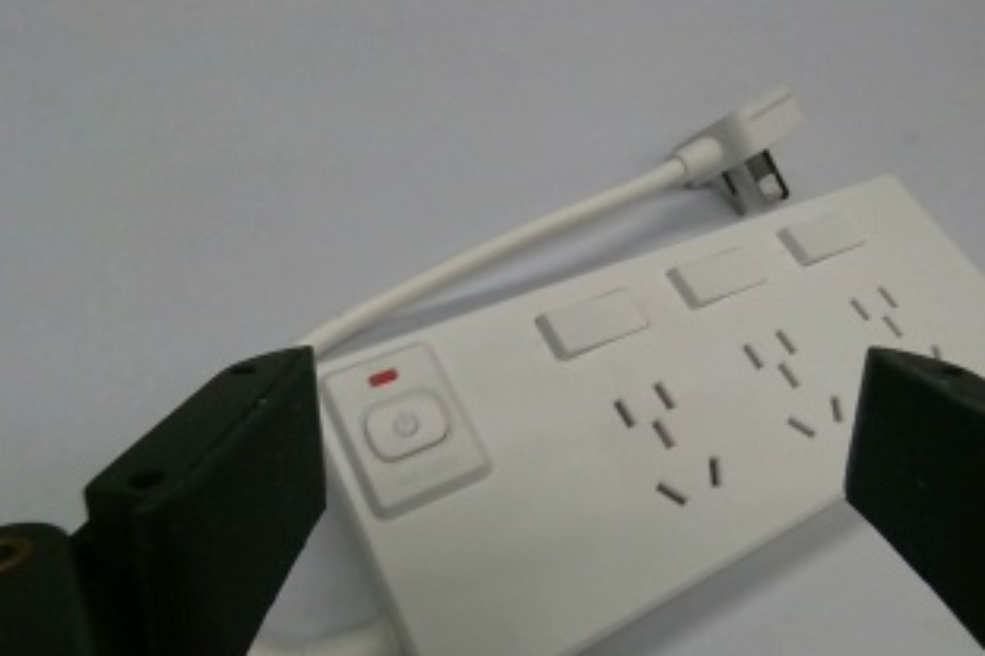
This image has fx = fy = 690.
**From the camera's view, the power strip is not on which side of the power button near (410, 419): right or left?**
left

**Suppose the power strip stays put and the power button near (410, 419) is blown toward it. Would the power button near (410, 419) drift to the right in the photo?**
yes

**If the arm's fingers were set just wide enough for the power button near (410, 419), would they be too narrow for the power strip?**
yes

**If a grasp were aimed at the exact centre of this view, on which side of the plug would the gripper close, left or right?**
left

